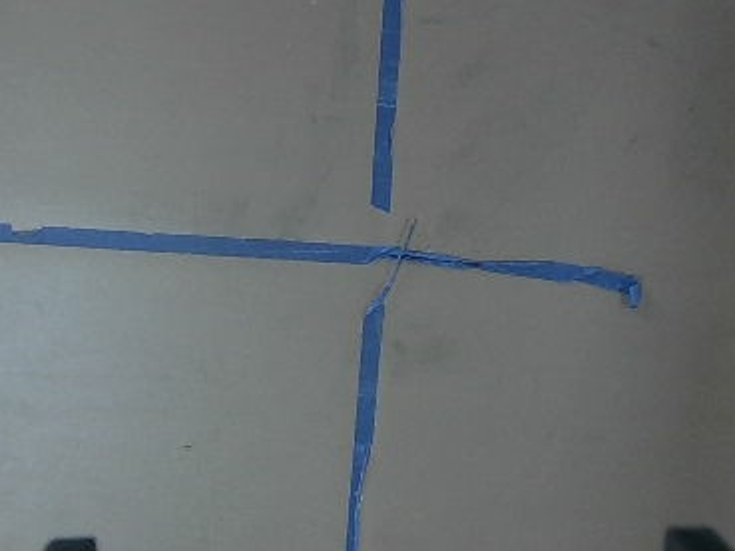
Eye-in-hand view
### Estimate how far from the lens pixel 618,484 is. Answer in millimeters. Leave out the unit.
505

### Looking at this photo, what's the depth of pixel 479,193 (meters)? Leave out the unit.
0.473

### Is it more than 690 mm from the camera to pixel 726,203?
nope

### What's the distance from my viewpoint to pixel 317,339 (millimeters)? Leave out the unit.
485

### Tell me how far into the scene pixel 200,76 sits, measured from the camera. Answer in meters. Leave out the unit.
0.456

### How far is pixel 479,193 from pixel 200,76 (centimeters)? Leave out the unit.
15.3

